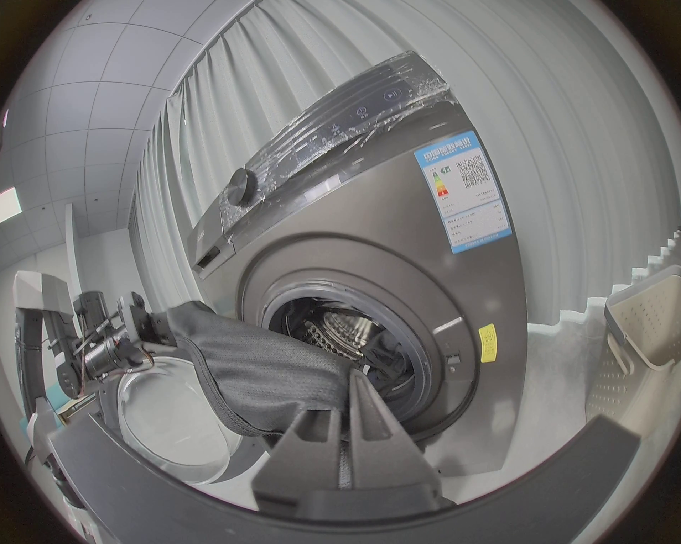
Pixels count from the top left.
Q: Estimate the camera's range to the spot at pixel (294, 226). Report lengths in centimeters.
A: About 24.0 cm.
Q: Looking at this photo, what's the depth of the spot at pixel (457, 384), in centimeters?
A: Its depth is about 21.2 cm.
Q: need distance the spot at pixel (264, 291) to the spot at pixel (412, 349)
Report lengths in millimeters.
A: 262 mm or so.
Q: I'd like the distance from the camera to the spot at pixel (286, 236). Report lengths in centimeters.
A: Roughly 25.0 cm.
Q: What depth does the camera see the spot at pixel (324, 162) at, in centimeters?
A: Around 19.4 cm.
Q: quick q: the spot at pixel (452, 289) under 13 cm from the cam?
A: no
